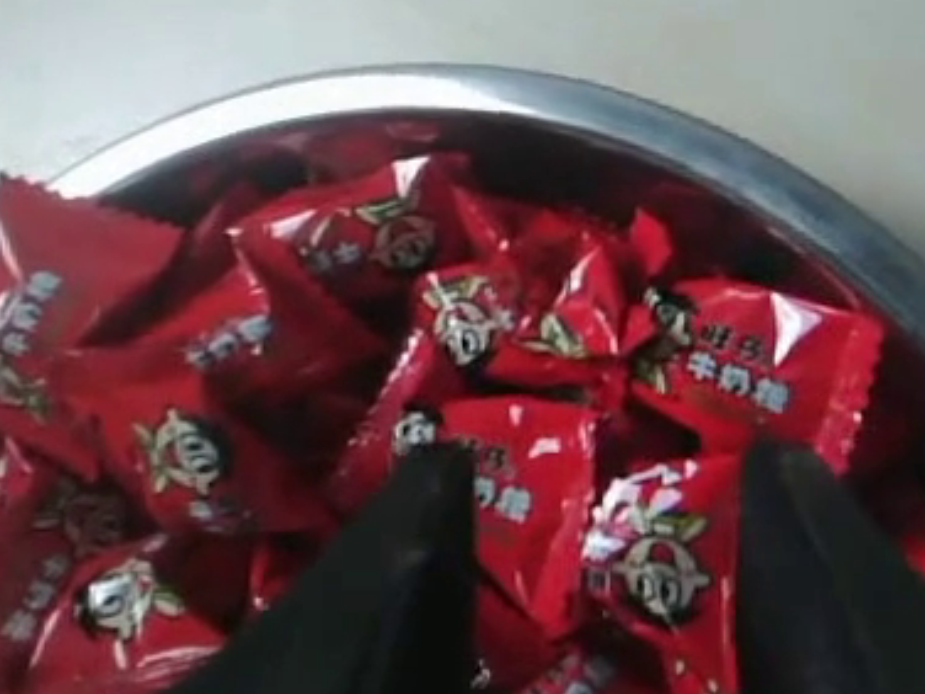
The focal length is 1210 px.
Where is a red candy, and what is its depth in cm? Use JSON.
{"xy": [72, 262], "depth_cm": 18.9}
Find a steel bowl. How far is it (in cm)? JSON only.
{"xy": [586, 146], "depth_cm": 17.2}
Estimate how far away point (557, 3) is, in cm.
22.2
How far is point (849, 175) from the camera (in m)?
0.196
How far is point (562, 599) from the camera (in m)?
0.167
